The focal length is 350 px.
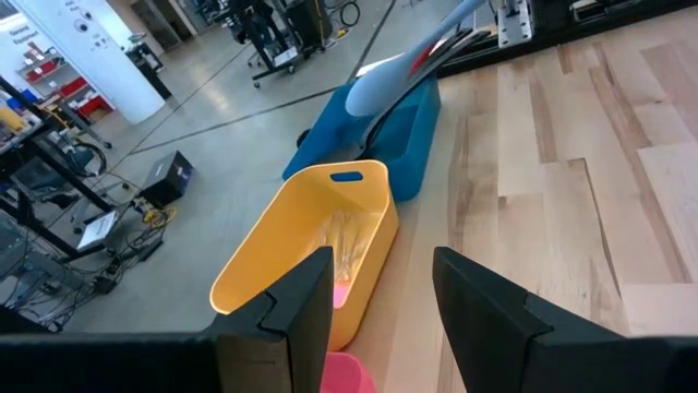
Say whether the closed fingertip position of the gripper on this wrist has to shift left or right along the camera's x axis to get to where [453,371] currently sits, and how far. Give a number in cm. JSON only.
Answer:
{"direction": "right", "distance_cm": 6.9}

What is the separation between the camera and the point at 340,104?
642mm

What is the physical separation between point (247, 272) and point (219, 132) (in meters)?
3.73

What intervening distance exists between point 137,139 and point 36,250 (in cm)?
311.3

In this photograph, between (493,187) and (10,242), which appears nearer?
(493,187)

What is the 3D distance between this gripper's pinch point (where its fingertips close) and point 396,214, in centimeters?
28.5

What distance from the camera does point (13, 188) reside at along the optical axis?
8.257 feet

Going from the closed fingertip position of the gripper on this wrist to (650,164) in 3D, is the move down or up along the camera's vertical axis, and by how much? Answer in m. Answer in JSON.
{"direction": "up", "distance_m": 0.053}

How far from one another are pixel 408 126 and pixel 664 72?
0.32 meters

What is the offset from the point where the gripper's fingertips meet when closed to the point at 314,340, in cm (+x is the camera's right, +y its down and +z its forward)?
(-1.8, 1.2, -3.2)

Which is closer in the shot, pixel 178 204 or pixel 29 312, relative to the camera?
pixel 29 312

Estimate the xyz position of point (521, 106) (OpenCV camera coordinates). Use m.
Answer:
(0.231, -0.127, 0.478)

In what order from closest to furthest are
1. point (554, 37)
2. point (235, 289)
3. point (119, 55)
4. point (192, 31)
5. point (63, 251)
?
point (235, 289)
point (554, 37)
point (63, 251)
point (119, 55)
point (192, 31)

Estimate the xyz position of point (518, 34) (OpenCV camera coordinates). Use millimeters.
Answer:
(275, -273, 579)

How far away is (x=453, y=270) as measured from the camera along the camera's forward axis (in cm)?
8.9

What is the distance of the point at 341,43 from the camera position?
13.608ft

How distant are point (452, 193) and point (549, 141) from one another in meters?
0.13

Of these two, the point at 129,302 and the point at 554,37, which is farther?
the point at 129,302

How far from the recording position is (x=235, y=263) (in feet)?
1.22

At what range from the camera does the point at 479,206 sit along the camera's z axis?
1.265 ft

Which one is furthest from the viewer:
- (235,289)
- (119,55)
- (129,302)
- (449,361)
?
(119,55)

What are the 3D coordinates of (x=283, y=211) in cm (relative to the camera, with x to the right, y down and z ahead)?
(-8.3, 1.4, 42.7)

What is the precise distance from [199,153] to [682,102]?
3780 mm

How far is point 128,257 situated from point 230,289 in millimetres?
2800

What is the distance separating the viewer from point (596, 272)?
282mm

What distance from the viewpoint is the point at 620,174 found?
0.34 metres

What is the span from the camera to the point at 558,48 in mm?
542
